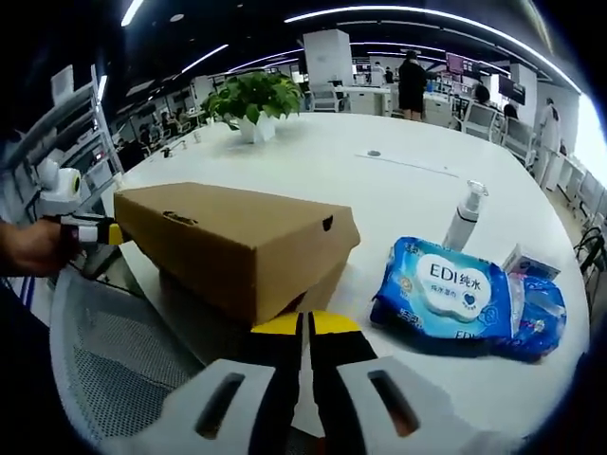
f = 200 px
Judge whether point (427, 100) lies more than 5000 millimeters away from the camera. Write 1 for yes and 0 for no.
0
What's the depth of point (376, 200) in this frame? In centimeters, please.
36.3 centimeters
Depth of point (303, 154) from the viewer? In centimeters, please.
58.0 centimeters
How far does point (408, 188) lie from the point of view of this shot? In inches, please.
15.0 inches
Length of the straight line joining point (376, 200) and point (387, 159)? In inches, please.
8.1 inches
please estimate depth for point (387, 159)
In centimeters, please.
49.4 centimeters
